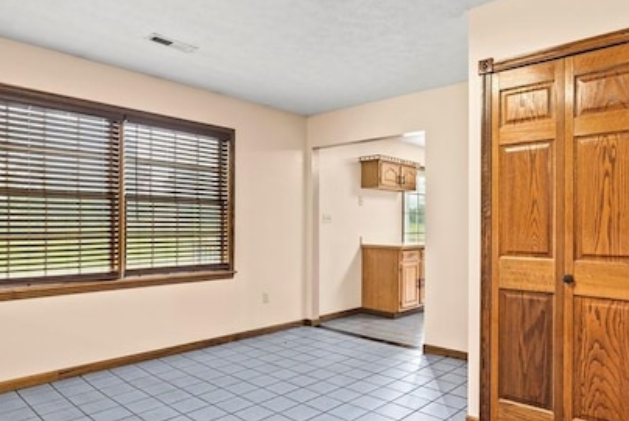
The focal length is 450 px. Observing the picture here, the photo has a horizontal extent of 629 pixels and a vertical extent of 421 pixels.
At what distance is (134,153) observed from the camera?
425 centimetres

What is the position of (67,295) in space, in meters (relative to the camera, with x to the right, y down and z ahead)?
(-2.01, 0.70, 3.73)

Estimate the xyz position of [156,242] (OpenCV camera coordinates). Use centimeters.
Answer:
(-151, 32, 439)

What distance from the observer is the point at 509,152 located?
8.53 feet

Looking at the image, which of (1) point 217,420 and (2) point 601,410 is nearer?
(2) point 601,410

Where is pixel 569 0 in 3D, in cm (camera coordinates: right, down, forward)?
(138, -113, 248)

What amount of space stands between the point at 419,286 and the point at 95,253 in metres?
4.26

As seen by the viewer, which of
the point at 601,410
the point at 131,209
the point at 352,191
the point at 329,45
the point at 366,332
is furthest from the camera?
the point at 352,191

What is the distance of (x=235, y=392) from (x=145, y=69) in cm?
286

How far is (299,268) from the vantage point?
5567 mm

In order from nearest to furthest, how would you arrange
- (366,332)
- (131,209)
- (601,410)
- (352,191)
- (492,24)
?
(601,410) → (492,24) → (131,209) → (366,332) → (352,191)

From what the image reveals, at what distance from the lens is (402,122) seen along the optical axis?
15.7ft

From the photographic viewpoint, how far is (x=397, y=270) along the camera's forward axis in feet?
19.5

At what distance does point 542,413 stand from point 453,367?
156 cm

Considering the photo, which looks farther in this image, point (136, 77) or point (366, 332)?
point (366, 332)

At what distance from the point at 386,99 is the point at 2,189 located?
3.58 metres

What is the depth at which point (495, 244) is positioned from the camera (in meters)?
2.63

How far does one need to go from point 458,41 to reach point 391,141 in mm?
3325

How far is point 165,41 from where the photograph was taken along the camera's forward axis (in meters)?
3.48

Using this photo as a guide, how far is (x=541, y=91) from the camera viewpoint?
8.23 feet

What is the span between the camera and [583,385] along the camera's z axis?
2.26 m

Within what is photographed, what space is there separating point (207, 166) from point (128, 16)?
1.92m

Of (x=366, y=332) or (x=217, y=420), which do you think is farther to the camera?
(x=366, y=332)
